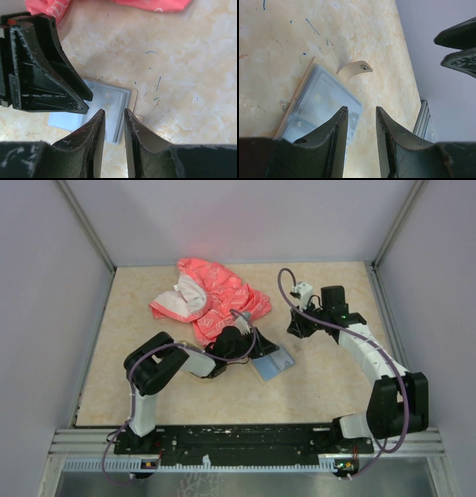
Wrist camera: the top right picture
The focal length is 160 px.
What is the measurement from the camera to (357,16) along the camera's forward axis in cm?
28.4

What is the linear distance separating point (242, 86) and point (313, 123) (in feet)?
0.234

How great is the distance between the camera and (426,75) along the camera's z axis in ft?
1.966

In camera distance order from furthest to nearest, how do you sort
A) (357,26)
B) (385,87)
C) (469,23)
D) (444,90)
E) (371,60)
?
(444,90)
(385,87)
(371,60)
(357,26)
(469,23)

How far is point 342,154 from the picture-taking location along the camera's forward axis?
0.106 m

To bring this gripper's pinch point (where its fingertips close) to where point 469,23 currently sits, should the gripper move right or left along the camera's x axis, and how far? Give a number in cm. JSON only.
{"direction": "right", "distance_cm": 8.8}

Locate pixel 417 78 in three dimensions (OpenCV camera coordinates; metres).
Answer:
(0.236, -0.041, 0.617)

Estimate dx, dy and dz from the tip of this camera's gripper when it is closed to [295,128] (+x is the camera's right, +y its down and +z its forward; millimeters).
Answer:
(-62, 18, 3)

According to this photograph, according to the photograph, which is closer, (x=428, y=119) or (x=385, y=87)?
(x=385, y=87)

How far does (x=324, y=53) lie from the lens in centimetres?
20.6

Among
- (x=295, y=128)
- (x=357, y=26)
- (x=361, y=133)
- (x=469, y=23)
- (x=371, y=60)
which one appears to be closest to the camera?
(x=469, y=23)

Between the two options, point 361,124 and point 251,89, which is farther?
point 361,124

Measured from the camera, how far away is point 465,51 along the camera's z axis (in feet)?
0.382

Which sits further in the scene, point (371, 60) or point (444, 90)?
point (444, 90)

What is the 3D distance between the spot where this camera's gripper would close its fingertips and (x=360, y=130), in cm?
11.3

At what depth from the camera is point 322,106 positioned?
17.7cm

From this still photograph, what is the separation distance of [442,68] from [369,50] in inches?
14.83

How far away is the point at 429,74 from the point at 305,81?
0.528 m

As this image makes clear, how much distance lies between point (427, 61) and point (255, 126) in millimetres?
570

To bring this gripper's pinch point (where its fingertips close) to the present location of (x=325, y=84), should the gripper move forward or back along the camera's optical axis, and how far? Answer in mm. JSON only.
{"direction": "forward", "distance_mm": 34}

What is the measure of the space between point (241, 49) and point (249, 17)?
0.030 meters

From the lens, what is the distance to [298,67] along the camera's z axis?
0.566 ft

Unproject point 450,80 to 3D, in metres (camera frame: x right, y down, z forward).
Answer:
(0.334, -0.031, 0.564)

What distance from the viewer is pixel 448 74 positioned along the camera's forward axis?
0.559m

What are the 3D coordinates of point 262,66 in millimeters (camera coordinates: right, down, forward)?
(-84, -20, 143)

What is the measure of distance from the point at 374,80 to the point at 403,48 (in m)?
0.227

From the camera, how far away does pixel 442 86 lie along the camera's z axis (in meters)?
0.587
